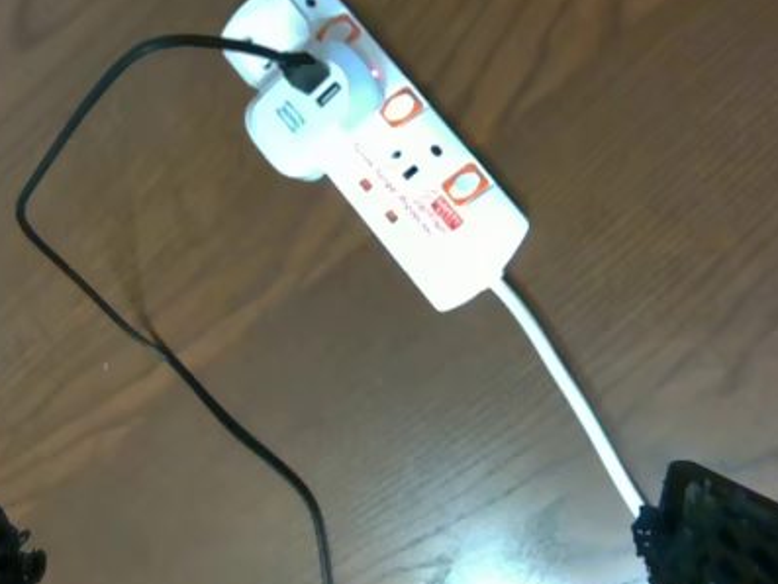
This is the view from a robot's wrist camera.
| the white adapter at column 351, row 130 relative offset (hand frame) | right by 0.7in, then up by 0.7in, then forward by 10.0in |
